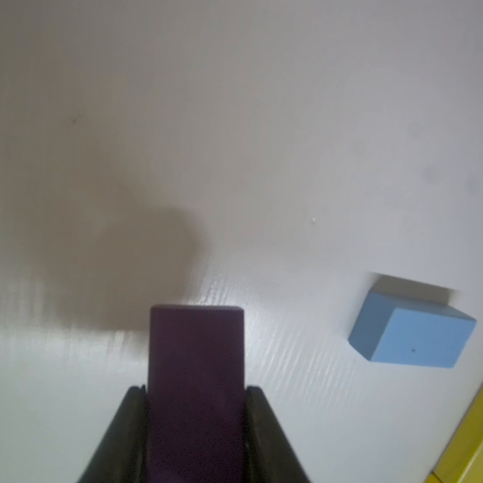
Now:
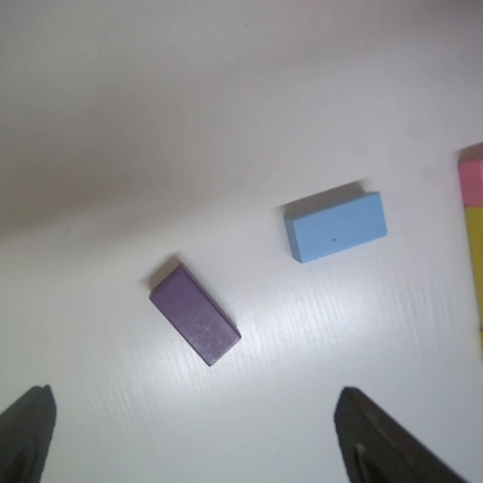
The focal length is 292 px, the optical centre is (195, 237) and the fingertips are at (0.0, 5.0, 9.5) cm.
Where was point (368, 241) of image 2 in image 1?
[432, 366]
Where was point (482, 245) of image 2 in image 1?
out of view
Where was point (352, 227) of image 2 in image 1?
[432, 343]
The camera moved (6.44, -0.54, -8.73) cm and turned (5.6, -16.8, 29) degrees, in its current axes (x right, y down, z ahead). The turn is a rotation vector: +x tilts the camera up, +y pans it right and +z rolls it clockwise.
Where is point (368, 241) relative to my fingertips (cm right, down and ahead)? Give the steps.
Match in image 1: (432, 366)
Lens distortion: small
With the camera's turn undone = (432, 366) rotated by (-5.6, 16.8, -29) degrees = (705, 240)
Shift in x = 705 − 368 = 337 px
Pixels from centre = 705 − 195 = 510 px
Depth = (focal length × move right − pixels from centre × move ahead) ÷ shift = (292 × 6.44 − 510 × (-8.73)) ÷ 337 = (1880.48 − (-4452.3)) ÷ 337 = 6332.78 ÷ 337 = 18.8 cm
Right of the camera = (x − centre x) × depth ÷ focal length = (368 − 195) × 18.8 ÷ 292 = 11.1 cm
Down from the camera = (y − centre y) × depth ÷ focal length = (241 − 237) × 18.8 ÷ 292 = 0.3 cm
Offset = (right, down, depth) − fingertips = (11.1, 0.3, 18.8) − (0.0, 5.0, 9.5) = (11.1, -4.7, 9.3) cm
Between the fingers? no
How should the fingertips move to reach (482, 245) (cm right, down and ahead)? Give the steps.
Match in image 1: out of view, so can't triangulate
Estimated depth ≈ 20.1 cm
Right of the camera = (x − centre x) × depth ÷ focal length = (482 − 195) × 20.1 ÷ 292 = 19.8 cm
Down from the camera = (y − centre y) × depth ÷ focal length = (245 − 237) × 20.1 ÷ 292 = 0.6 cm
Offset = (right, down, depth) − fingertips = (19.8, 0.6, 20.1) − (0.0, 5.0, 9.5) = (19.8, -4.4, 10.6) cm
Between the fingers? no
